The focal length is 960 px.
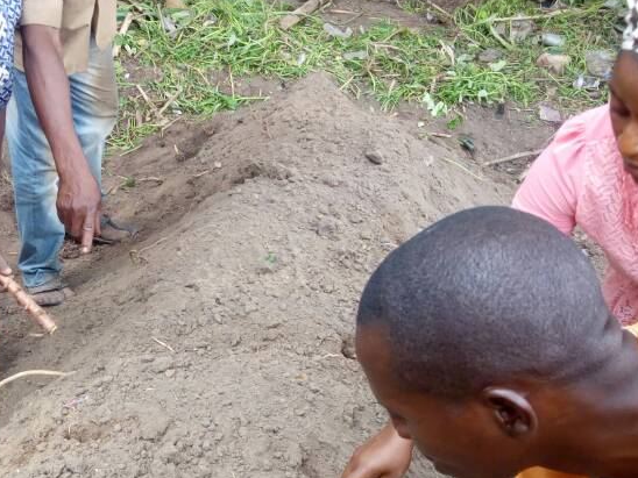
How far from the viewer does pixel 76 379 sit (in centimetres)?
278

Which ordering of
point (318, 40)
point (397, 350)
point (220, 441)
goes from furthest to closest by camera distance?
point (318, 40)
point (220, 441)
point (397, 350)

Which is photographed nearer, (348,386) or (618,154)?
(618,154)

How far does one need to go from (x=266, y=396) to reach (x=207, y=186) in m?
1.77

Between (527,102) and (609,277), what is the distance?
3.04 meters

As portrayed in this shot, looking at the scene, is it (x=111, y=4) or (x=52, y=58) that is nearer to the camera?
(x=52, y=58)

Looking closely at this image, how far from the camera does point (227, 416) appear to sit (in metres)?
2.50

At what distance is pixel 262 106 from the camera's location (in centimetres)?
473

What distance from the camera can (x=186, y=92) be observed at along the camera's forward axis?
5.07m

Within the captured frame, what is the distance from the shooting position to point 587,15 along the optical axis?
6.02 m

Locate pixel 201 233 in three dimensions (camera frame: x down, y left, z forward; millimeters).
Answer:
(-22, 436, 3546)

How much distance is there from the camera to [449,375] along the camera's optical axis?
3.89ft

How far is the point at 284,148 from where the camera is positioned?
4161 mm

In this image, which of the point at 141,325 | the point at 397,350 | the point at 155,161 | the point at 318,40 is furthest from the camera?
the point at 318,40

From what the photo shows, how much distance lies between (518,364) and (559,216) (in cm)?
100

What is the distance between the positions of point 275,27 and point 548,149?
3.64 meters

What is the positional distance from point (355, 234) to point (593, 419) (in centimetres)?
246

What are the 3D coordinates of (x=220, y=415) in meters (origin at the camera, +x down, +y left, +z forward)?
(0.47, 0.26, 2.50)

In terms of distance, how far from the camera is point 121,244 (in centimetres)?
405

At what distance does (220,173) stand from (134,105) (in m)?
0.98

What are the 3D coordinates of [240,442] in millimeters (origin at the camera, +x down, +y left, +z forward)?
(524, 201, 2425)

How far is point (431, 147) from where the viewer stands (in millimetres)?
4734
